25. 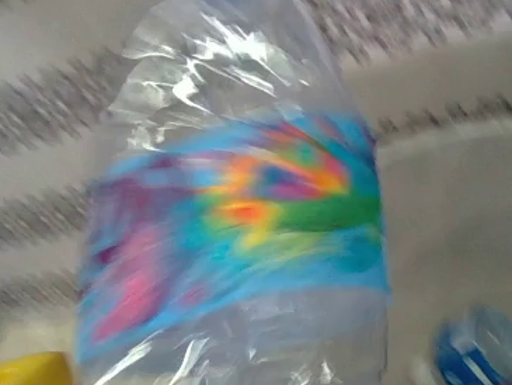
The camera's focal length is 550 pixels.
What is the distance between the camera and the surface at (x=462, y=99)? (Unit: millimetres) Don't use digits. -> Four hundred thirty millimetres
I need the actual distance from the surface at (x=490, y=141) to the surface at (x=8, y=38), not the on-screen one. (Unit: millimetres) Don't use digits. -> Four hundred six millimetres
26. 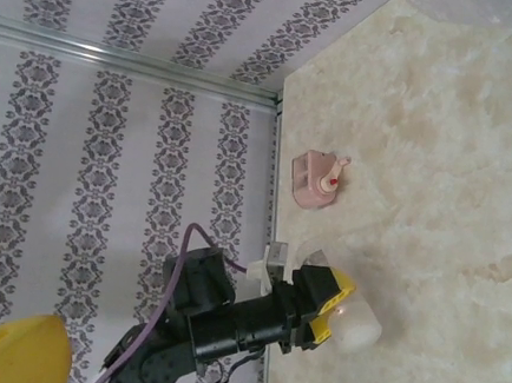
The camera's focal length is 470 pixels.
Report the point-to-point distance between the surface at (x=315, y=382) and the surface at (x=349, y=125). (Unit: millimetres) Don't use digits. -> Four hundred sixteen millimetres
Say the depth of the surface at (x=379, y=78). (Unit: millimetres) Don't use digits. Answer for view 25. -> Four hundred thirty-six millimetres
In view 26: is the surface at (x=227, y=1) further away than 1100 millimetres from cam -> No
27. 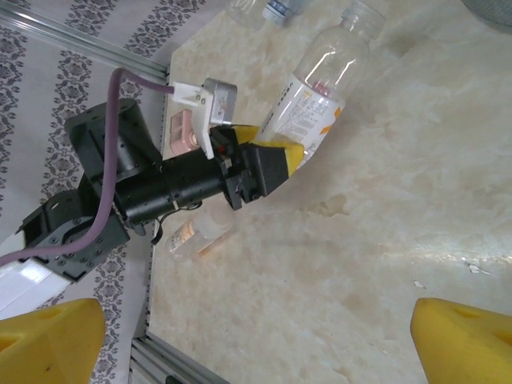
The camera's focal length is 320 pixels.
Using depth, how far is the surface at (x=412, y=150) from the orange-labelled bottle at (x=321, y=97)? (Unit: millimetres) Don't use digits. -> One hundred ten millimetres
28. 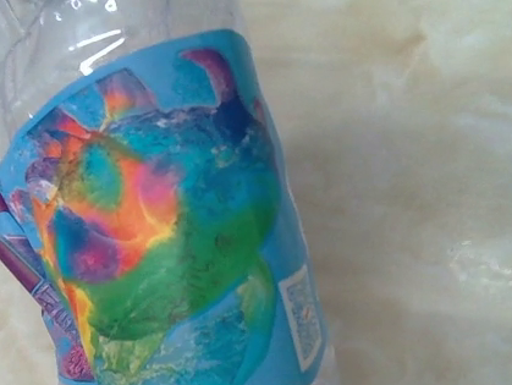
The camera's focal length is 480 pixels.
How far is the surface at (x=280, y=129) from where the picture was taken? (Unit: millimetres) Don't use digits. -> One hundred fifty-four millimetres
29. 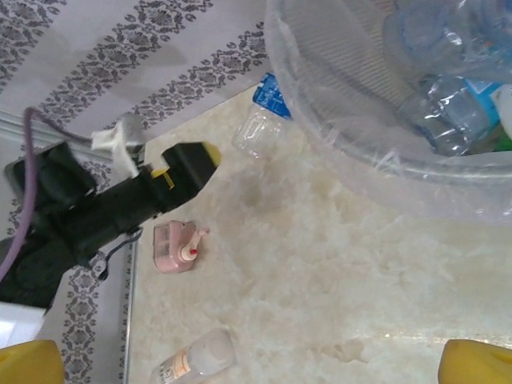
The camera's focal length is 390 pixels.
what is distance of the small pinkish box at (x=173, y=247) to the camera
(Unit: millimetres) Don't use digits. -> Six hundred sixty millimetres
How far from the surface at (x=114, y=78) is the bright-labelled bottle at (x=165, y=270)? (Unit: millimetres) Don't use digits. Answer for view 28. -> Twenty-five millimetres
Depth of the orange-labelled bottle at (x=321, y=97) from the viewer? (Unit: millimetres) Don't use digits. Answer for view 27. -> Three hundred eighteen millimetres
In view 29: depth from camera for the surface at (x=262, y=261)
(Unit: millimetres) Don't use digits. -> Five hundred eighty-two millimetres
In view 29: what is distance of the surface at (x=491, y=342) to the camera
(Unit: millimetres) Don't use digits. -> Three hundred sixty millimetres
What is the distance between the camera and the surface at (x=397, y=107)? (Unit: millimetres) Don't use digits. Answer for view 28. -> One hundred forty-seven millimetres
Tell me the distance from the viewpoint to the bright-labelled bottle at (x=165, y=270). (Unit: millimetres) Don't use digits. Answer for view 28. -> Sixty-one millimetres
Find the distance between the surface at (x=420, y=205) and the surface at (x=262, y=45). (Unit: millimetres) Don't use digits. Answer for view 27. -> Three hundred eighty millimetres
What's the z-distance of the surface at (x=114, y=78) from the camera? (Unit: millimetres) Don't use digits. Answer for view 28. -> Sixty-two millimetres
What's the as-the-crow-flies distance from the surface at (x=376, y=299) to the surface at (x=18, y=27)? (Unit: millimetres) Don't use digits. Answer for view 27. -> Eight hundred eighty-two millimetres
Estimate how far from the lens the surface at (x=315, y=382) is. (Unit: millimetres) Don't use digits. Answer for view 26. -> Seven hundred forty-three millimetres
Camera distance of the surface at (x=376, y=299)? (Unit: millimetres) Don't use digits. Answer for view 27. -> Three hundred thirty-five millimetres
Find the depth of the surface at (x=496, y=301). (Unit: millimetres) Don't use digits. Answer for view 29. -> Three hundred sixty-six millimetres
